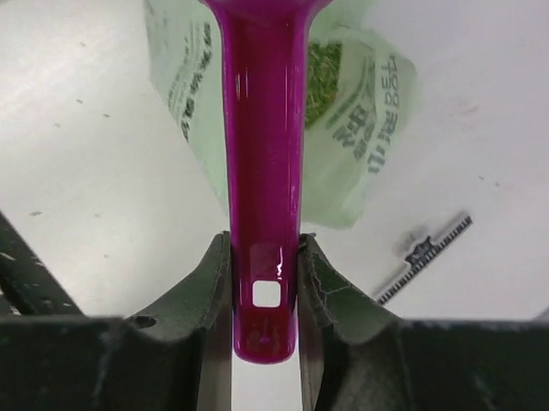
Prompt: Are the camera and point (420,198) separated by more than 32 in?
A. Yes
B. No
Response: B. No

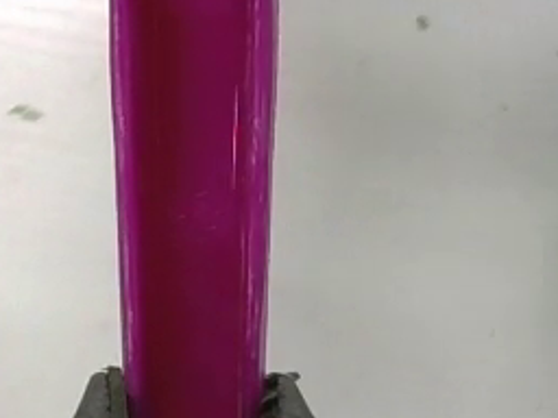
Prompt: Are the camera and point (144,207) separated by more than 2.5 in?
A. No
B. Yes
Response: B. Yes

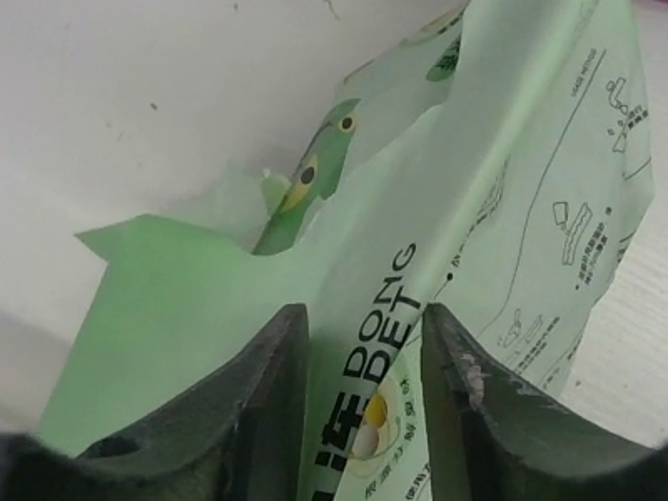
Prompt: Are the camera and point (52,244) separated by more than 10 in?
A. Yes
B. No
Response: A. Yes

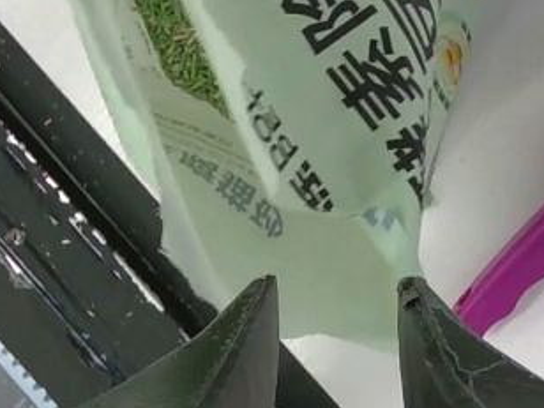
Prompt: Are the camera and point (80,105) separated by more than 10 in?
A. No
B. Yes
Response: B. Yes

